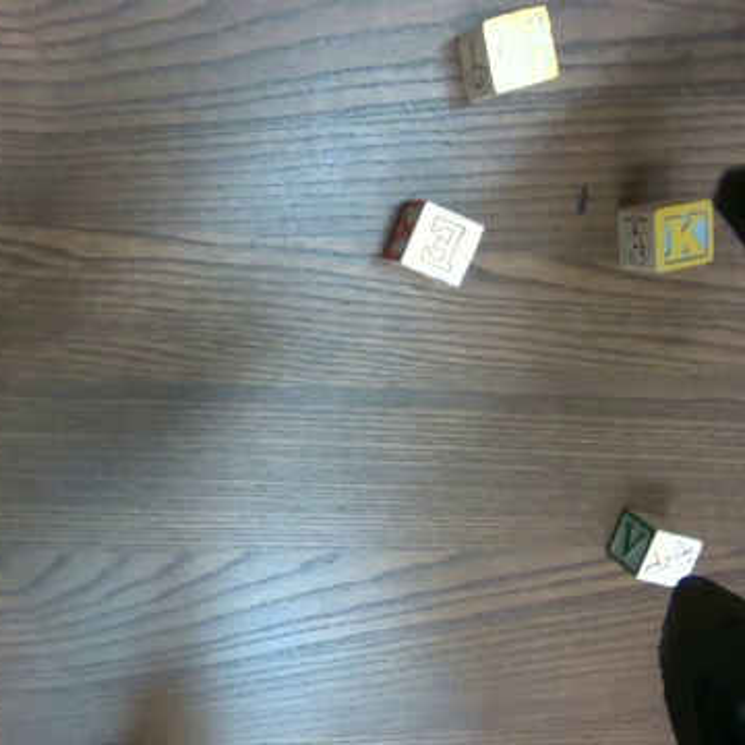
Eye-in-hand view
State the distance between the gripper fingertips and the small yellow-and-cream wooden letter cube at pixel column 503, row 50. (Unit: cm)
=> 27 centimeters, roughly.
